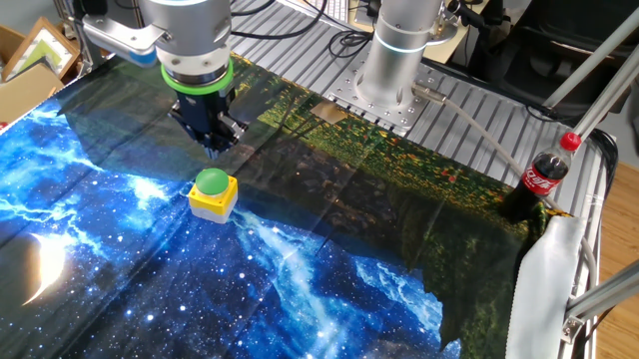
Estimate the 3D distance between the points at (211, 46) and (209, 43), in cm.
0.5
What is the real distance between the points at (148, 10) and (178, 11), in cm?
3.4
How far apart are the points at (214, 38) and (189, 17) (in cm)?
4.0
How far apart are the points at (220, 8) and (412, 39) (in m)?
0.607
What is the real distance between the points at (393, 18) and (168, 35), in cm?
60.8
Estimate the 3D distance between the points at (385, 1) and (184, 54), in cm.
60.5
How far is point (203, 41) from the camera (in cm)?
49.7
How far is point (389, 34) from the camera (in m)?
0.996
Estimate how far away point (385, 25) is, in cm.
99.2
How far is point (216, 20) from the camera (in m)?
0.487
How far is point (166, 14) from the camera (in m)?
0.462
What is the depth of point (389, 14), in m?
0.969
